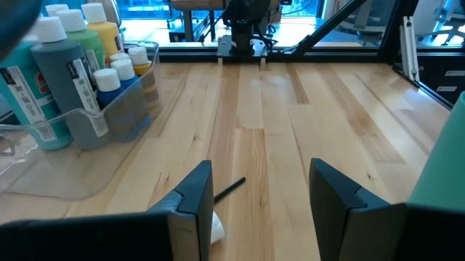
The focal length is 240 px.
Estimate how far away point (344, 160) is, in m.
0.30
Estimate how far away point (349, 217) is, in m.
0.06
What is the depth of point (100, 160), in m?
0.31
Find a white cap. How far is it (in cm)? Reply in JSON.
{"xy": [105, 75], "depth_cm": 28.7}
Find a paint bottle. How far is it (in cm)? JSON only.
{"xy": [129, 80], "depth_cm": 32.1}
